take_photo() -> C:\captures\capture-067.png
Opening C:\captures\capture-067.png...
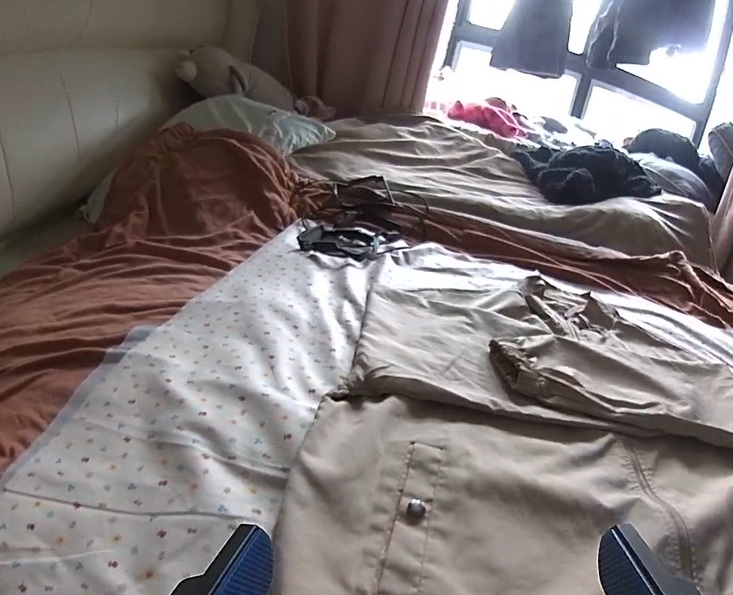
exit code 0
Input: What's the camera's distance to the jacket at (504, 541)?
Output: 28.8 centimeters from the camera.
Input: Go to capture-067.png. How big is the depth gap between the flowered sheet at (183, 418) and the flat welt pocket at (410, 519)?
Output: I'd say 8.7 centimeters.
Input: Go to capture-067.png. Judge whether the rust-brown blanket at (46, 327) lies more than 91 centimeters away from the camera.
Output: no
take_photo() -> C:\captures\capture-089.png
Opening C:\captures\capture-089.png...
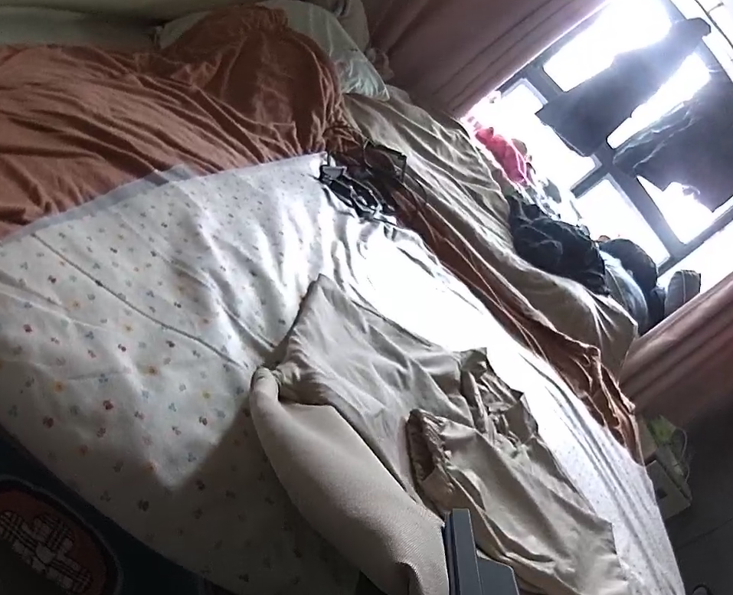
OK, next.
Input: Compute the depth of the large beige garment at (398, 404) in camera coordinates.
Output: 49.8 centimeters, roughly.
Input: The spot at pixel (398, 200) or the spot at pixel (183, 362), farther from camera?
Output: The spot at pixel (398, 200) is farther.
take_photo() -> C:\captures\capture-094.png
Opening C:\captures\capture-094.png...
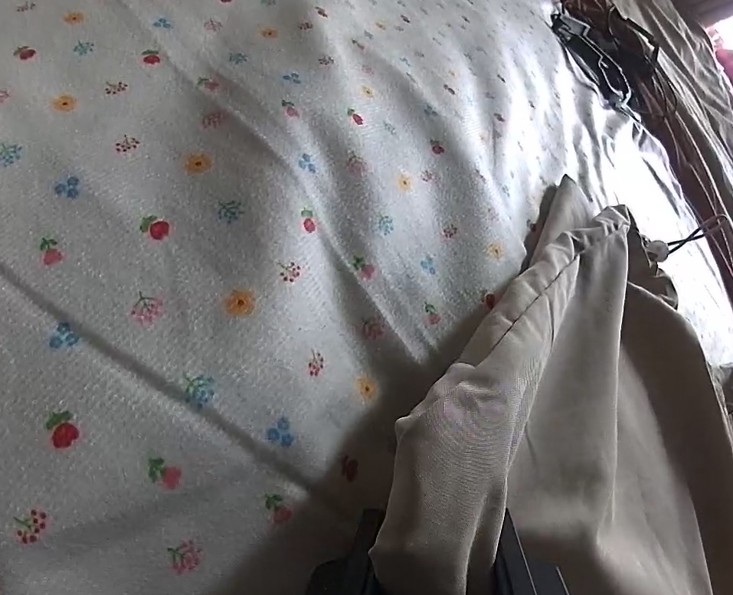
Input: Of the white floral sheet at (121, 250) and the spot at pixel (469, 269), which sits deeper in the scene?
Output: The more distant is the spot at pixel (469, 269).
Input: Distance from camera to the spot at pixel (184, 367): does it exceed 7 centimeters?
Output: yes
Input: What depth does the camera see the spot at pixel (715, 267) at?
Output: 61.8 centimeters from the camera.
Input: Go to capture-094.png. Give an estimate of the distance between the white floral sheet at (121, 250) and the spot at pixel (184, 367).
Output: ~3.3 centimeters
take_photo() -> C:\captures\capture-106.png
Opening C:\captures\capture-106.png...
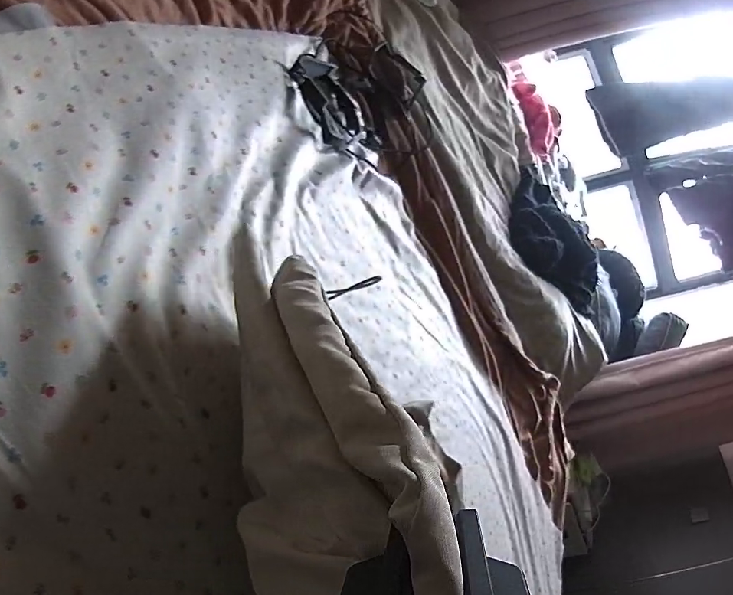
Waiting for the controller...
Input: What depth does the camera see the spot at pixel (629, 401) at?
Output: It's roughly 165.6 centimeters from the lens.
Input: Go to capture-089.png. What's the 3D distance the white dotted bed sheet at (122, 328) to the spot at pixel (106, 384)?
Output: Around 5.9 centimeters.
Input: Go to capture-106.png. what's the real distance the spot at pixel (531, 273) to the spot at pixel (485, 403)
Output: Roughly 40.3 centimeters in a straight line.
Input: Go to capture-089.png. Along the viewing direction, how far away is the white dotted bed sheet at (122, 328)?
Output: About 33.3 centimeters from the camera.
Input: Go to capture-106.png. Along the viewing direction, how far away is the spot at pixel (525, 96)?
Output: Estimated at 155.8 centimeters.
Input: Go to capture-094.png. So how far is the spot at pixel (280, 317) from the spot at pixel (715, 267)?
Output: 77.2 centimeters or so.
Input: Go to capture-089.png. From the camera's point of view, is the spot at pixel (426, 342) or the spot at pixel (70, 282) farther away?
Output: The spot at pixel (426, 342) is the more distant one.
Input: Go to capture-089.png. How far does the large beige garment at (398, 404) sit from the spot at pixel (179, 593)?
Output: Somewhere around 29.8 centimeters.
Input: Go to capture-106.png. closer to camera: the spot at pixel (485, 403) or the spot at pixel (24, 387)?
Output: That's the spot at pixel (24, 387).
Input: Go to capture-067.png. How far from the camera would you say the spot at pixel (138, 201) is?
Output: That's 83.8 centimeters.
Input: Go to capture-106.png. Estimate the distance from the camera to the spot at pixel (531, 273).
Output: 108.6 centimeters or so.
